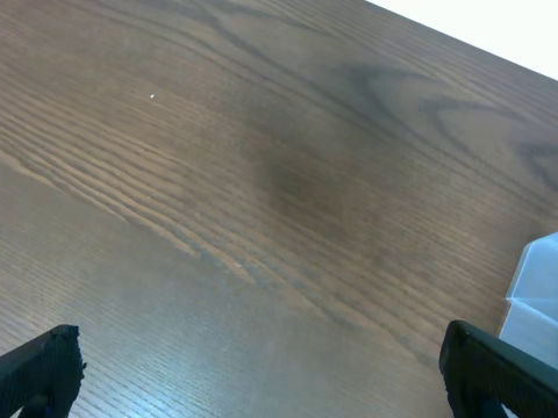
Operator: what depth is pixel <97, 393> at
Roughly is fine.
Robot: 31 cm
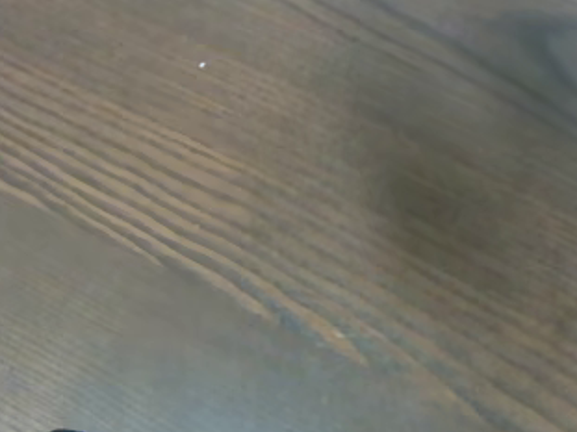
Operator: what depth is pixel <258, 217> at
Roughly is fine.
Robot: 38 cm
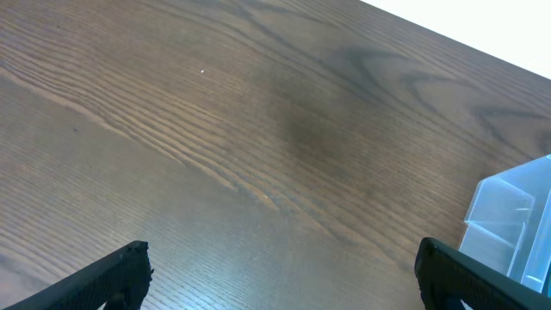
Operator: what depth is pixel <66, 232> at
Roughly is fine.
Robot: 34 cm
